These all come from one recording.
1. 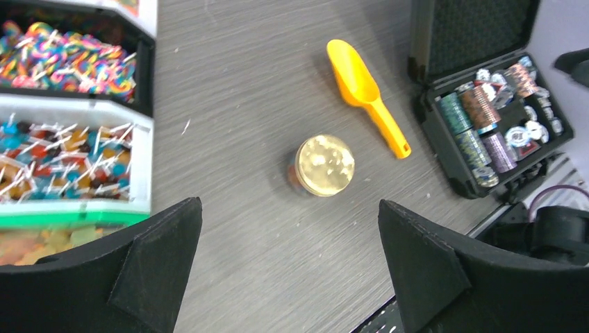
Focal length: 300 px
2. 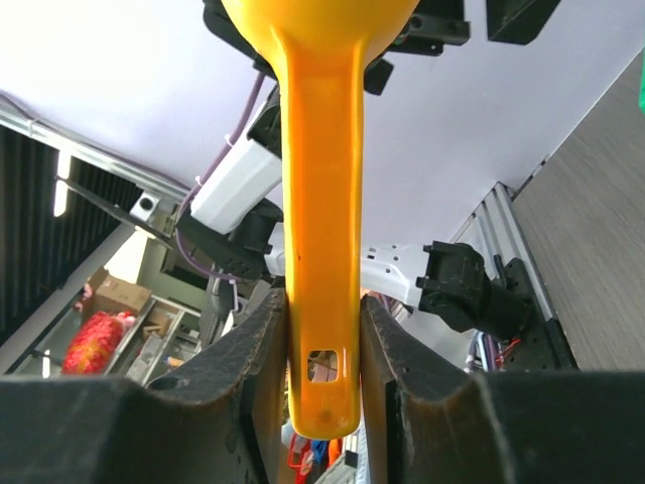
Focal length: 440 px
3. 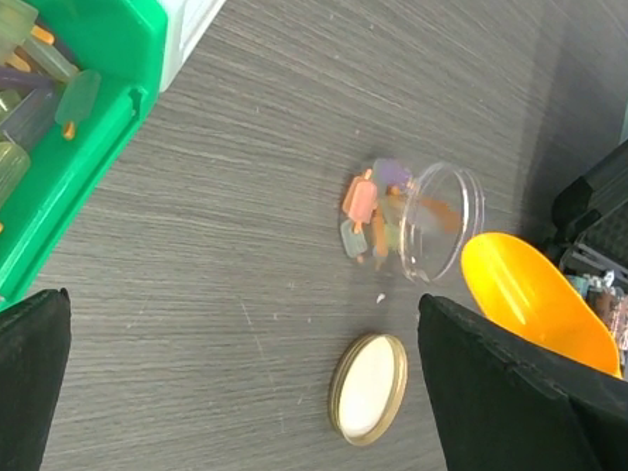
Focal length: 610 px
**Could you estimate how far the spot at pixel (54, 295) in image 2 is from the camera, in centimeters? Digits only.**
400.4

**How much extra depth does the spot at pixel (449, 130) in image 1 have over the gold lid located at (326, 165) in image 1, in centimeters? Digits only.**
10.8

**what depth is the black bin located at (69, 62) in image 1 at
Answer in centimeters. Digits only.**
35.6

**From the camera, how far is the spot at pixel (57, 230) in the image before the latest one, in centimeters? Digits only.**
381.8

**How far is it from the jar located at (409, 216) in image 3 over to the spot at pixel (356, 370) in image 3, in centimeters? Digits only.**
11.9

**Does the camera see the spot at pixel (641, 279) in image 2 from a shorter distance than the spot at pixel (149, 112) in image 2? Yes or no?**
yes

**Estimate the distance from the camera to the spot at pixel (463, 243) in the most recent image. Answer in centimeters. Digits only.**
46.5

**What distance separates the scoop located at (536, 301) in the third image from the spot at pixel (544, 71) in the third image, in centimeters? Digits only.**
31.8

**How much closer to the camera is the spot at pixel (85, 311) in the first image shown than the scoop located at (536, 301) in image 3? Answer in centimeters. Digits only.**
35.0

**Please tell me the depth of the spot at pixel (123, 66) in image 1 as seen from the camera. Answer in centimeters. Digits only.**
39.1

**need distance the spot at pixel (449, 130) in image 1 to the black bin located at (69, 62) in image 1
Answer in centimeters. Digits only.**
56.4

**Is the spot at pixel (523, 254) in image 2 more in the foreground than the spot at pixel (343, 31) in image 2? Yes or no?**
no

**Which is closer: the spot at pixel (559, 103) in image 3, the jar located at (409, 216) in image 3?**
jar located at (409, 216) in image 3

